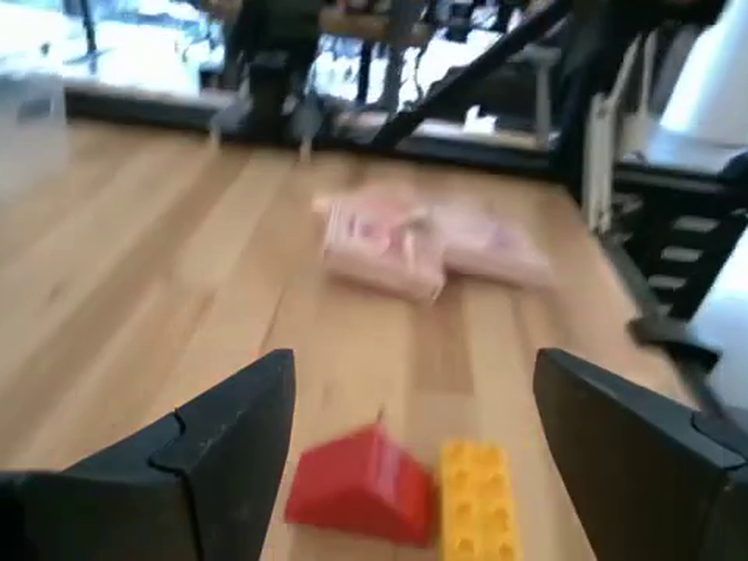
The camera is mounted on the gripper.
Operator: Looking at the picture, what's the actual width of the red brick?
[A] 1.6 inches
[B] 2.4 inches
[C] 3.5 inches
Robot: B
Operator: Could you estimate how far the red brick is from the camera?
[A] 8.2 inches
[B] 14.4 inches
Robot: A
